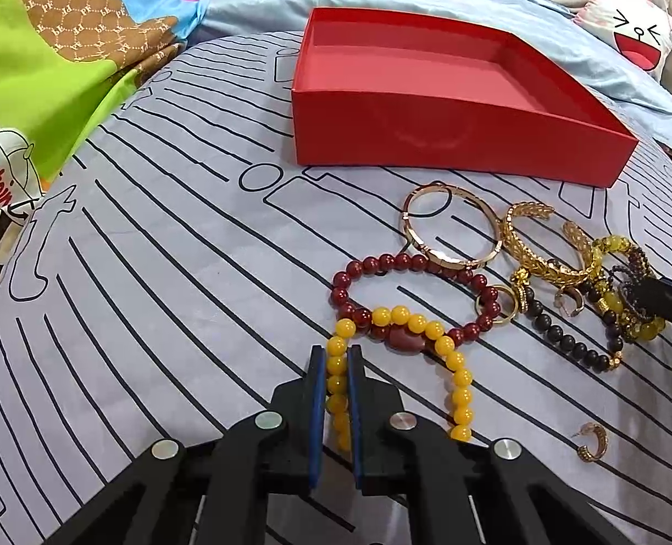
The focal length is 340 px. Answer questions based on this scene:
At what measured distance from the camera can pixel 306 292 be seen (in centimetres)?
14.7

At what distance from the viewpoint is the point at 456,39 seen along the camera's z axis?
308 mm

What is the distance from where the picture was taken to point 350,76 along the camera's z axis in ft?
0.883

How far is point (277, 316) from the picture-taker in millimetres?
140

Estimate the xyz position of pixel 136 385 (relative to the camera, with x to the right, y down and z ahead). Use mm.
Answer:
(-84, 48, 119)

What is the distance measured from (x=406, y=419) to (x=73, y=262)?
0.186m

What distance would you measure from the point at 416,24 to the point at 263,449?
407 millimetres

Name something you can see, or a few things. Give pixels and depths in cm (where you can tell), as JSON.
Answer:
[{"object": "yellow bead bracelet", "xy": [450, 350]}, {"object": "cartoon-monkey quilt", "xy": [6, 76]}, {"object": "grey line-patterned sheet", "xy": [159, 262], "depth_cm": 15.2}]

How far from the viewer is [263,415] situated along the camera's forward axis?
0.075 meters

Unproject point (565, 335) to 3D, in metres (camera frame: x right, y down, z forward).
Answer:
(0.108, 0.030, 0.130)

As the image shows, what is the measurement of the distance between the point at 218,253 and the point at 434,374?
11.3 cm

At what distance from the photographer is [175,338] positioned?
0.132 metres

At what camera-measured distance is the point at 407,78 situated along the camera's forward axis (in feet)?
0.897

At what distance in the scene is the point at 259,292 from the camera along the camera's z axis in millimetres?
146

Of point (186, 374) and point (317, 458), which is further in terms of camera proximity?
point (186, 374)

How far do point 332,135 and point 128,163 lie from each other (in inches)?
5.81

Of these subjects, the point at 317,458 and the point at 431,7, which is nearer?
the point at 317,458

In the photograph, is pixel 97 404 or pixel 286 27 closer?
pixel 97 404
